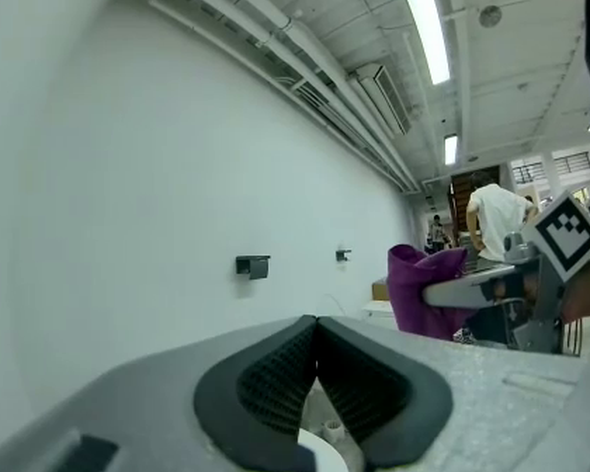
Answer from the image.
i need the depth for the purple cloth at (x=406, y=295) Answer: Seen from the camera, the purple cloth at (x=406, y=295) lies at a depth of 21.8 centimetres.
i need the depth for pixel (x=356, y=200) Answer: Seen from the camera, pixel (x=356, y=200) lies at a depth of 260.9 centimetres.
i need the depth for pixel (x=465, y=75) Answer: Seen from the camera, pixel (x=465, y=75) lies at a depth of 140.7 centimetres.
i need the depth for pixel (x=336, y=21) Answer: Seen from the camera, pixel (x=336, y=21) lies at a depth of 122.3 centimetres.
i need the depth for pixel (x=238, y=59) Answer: Seen from the camera, pixel (x=238, y=59) lies at a depth of 131.5 centimetres.
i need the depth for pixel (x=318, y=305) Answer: Seen from the camera, pixel (x=318, y=305) lies at a depth of 173.8 centimetres.
